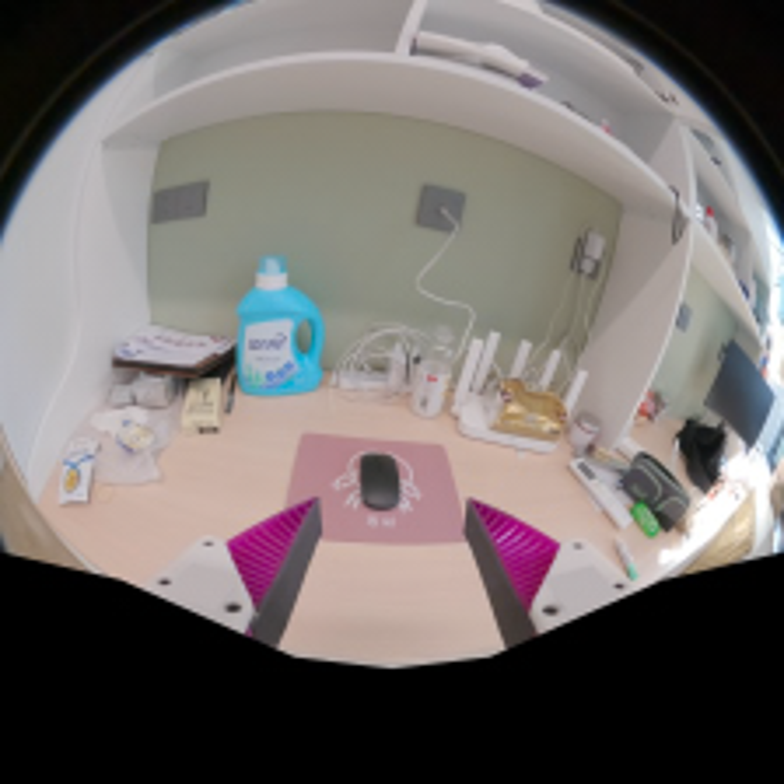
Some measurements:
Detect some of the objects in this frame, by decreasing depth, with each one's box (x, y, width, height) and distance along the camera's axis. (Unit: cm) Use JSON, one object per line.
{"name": "white power strip", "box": [332, 371, 56, 21], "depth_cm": 66.5}
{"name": "white wifi router", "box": [452, 332, 136, 123], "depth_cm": 64.3}
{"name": "clear plastic bottle", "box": [410, 326, 45, 90], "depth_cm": 57.4}
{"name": "gold bag", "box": [490, 378, 77, 63], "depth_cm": 56.5}
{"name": "blue detergent bottle", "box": [238, 256, 88, 140], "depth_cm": 51.2}
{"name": "pink mouse pad", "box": [287, 434, 179, 112], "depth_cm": 47.8}
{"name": "black computer mouse", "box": [360, 455, 39, 56], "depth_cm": 45.2}

